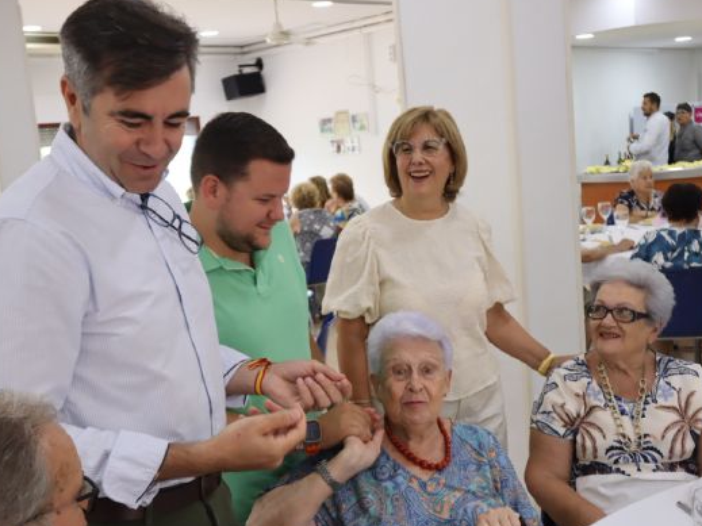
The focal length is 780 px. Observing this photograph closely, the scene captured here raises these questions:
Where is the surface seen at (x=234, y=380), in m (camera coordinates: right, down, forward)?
(-0.26, 0.26, 1.73)

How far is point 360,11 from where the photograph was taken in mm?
10491

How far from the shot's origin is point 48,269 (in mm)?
1241

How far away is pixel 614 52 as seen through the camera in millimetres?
13825

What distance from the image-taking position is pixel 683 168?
30.3 ft

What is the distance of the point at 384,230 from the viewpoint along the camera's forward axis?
8.37 feet

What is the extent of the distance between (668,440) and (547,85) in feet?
5.60

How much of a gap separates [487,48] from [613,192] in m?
6.88

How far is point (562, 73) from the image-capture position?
3327 mm

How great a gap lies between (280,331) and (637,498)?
111cm

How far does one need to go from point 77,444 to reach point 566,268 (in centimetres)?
263

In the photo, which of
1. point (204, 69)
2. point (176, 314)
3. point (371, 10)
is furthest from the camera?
point (204, 69)

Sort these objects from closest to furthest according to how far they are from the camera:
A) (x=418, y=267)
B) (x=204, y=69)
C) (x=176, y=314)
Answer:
(x=176, y=314), (x=418, y=267), (x=204, y=69)

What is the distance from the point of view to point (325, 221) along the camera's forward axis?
725 cm

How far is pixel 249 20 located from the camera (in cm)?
1072

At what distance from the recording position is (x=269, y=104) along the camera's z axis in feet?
45.7

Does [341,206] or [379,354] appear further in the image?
[341,206]

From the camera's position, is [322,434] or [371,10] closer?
[322,434]

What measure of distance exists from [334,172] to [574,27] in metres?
4.55

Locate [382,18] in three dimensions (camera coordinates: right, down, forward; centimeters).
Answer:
(44, -347, 1107)

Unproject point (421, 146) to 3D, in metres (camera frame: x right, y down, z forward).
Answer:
(0.23, -0.39, 2.58)

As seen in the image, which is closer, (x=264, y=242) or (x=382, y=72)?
(x=264, y=242)

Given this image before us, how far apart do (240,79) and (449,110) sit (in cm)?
1064
